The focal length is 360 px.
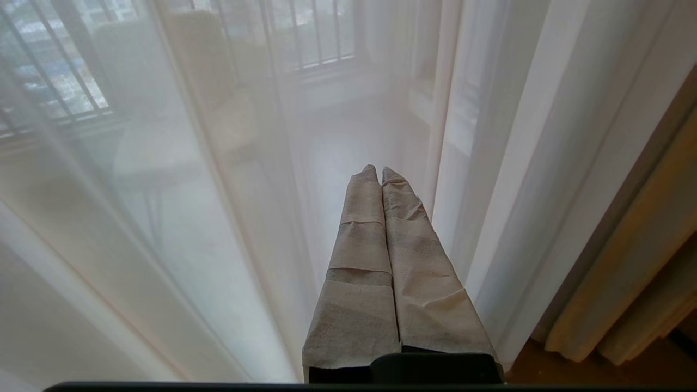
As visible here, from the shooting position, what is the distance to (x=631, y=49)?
454 millimetres

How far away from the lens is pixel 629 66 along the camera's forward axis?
470 millimetres

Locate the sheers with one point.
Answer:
[163,218]

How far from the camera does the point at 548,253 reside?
0.73m
